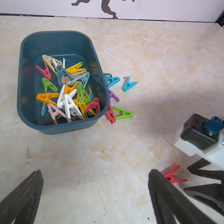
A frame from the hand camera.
* **the box at column 27, row 81 depth (from camera) (centimeters):** 24
* **nearest pick (the point at column 111, row 185, the point at column 104, row 126):** point at column 111, row 185
* **the point at column 96, row 132 distance from viewpoint (centimeters):** 27
* **depth order the point at column 43, row 81 vs the point at column 59, row 210 - farther:** point at column 43, row 81
* **depth reading for the point at column 191, row 208 (centimeters):** 7
* **distance camera to the point at column 21, row 113 (centimeters):** 18
* **3D distance between the point at column 21, row 113 and the box at column 27, row 81 (centimeters):** 9
